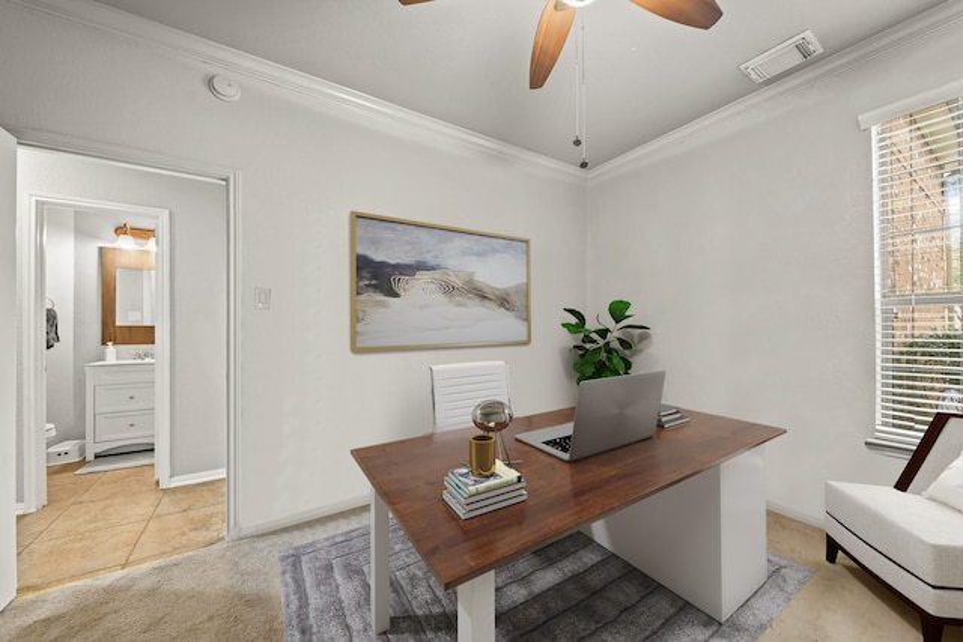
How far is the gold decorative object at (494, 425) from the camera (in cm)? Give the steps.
Edges: (476, 405), (521, 462)
Real size ≈ 21.3 cm
Apparent size = sqrt((521 - 476)^2 + (462 - 405)^2) = 73 px
Focal length ≈ 380 px
Depth = focal length * real size / apparent size = 380 * 21.3 / 73 = 110.9 cm
